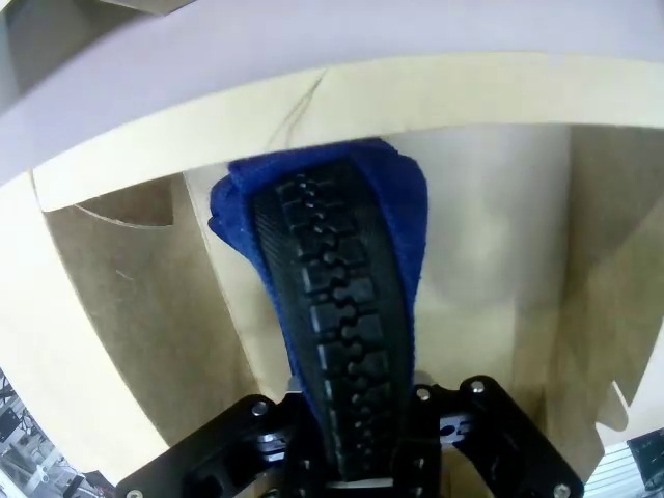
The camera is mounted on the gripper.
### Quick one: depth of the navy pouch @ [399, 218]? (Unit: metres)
The camera is 0.088 metres from the navy pouch @ [399, 218].

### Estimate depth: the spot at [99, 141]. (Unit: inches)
3.4 inches or so.

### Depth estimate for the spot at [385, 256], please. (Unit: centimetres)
Looks like 8.3 centimetres.

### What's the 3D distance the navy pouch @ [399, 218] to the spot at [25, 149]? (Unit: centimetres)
Straight line: 25.9 centimetres.

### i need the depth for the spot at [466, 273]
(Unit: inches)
That's 6.9 inches.

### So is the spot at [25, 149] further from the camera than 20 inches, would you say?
Nope

